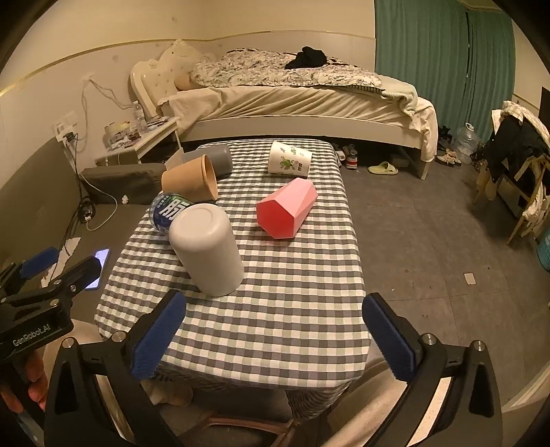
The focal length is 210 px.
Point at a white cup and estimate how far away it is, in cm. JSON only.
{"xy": [289, 160], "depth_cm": 39.4}
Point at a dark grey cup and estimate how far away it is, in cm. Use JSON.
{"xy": [218, 154], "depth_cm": 40.7}
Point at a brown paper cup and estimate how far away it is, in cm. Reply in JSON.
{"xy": [191, 180], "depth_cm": 33.2}
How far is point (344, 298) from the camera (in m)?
0.242
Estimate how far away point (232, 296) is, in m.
0.255
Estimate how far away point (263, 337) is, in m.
0.216
